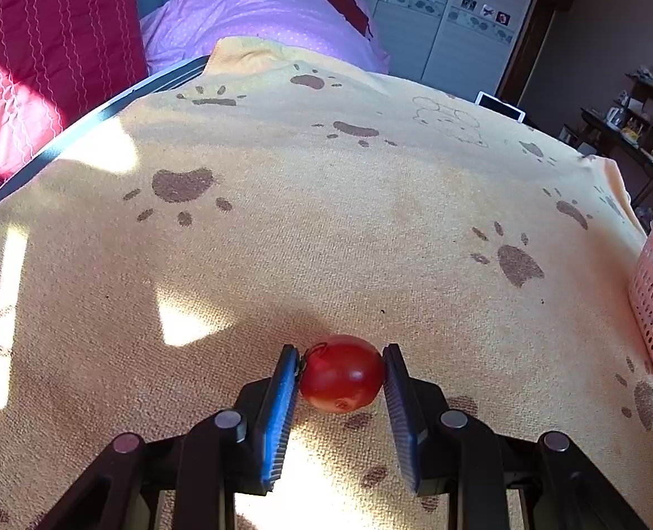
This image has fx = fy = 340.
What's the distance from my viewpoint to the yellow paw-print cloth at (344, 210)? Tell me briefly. The distance from the camera to the yellow paw-print cloth at (344, 210) is 218 mm.
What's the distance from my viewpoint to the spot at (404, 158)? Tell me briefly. The distance from the camera to the spot at (404, 158) is 266 mm.
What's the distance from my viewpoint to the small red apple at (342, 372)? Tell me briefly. The distance from the camera to the small red apple at (342, 372) is 107 mm.
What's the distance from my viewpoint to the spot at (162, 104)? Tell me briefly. The distance from the camera to the spot at (162, 104) is 275 mm.
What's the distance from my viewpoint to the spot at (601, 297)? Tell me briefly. The distance from the camera to the spot at (601, 297) is 220 mm.
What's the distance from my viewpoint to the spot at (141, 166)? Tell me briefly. The distance from the camera to the spot at (141, 166) is 213 mm.
